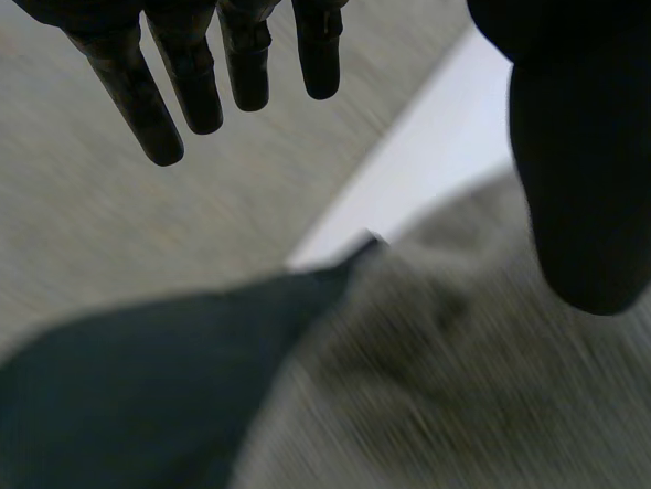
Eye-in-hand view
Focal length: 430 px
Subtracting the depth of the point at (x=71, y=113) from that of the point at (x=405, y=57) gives 142 mm.
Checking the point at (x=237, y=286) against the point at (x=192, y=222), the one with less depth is the point at (x=237, y=286).
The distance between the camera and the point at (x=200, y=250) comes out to 560 mm.
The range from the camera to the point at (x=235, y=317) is 280 mm.
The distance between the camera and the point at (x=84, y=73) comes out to 486 mm.
